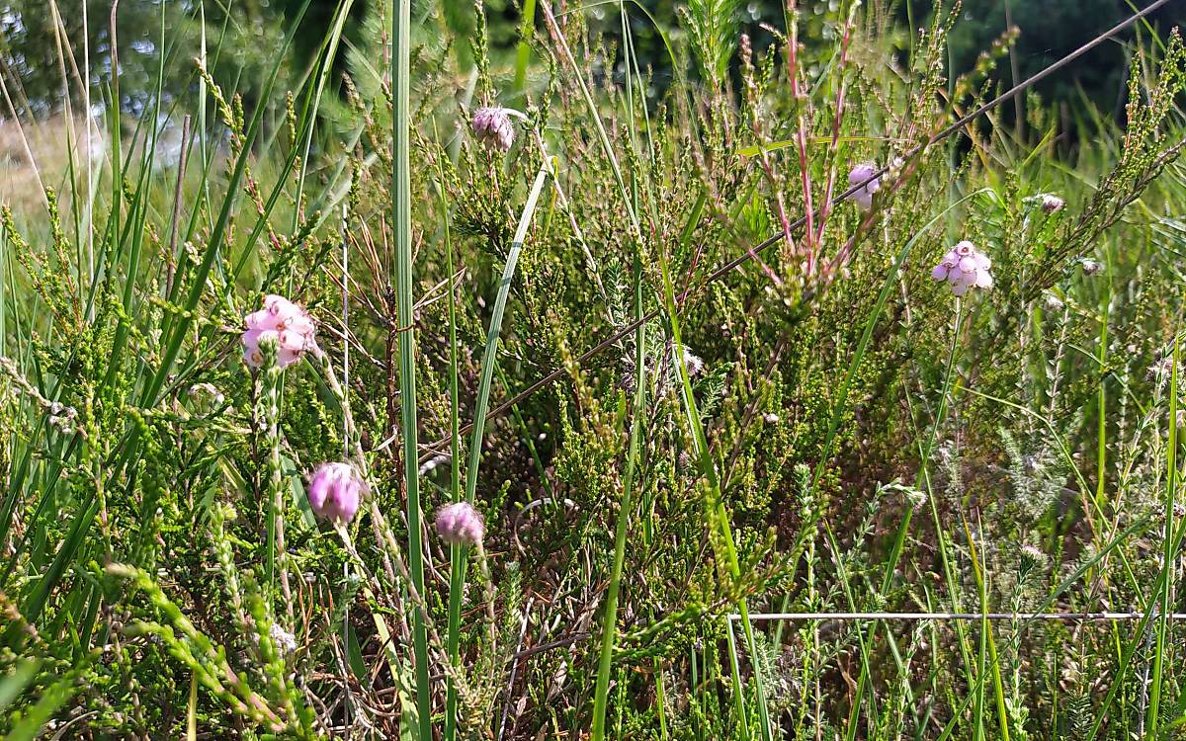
I'm curious how wide the pink heather flower @ x=279, y=331 is. Use mm. No need to be exact. -> 24 mm
How wide does the hand have to open to take the flowering stalk @ x=273, y=467 (mm)? No need to be exact. -> 4 mm
Do you think the flowering stalk @ x=273, y=467 or the pink heather flower @ x=279, y=331 is closer to the camera? -> the flowering stalk
